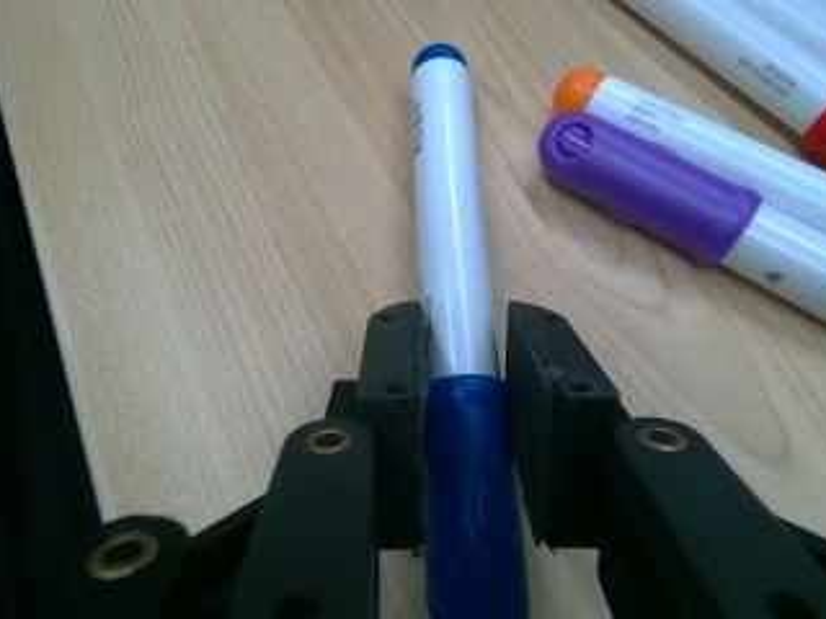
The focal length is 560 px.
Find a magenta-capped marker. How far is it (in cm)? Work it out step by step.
Pixel: (651, 189)
Edge pixels: (542, 134), (738, 232)
Size in the image = sqrt((738 - 542)**2 + (232 - 134)**2) = 219 px
Real size ~ 4.5 cm
Distance from the camera = focal length * real size / size in the image = 560 * 4.5 / 219 = 11.5 cm
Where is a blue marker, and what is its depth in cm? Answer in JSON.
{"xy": [476, 586], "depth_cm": 7.6}
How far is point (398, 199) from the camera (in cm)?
13.5
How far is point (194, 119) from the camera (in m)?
0.15
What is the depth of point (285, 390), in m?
0.12
